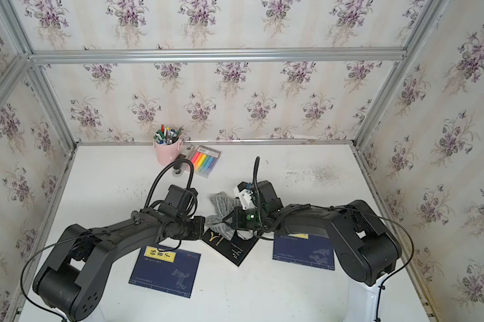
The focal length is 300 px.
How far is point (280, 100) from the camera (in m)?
1.156
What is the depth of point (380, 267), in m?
0.526
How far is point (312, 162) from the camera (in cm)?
117.3
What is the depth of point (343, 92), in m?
1.122
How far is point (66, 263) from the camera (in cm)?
50.5
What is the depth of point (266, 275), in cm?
89.9
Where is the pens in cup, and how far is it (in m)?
(166, 135), 1.127 m
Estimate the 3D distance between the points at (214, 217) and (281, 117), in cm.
51.1
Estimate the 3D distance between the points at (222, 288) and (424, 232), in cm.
65.1
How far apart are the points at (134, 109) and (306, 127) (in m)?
0.696
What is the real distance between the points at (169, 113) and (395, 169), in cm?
85.2
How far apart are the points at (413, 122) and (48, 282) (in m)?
1.098
